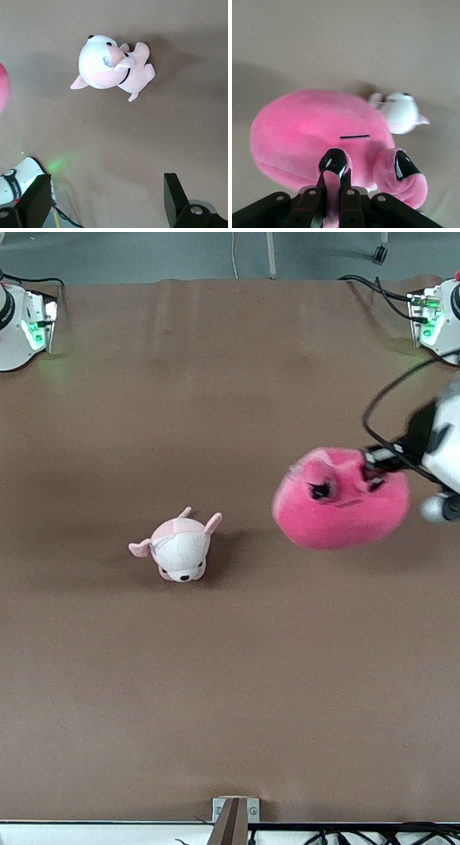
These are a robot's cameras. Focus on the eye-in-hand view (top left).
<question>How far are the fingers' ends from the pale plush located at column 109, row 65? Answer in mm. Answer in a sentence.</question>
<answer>From the end effector fingertips to the pale plush located at column 109, row 65 it is 353 millimetres.</answer>
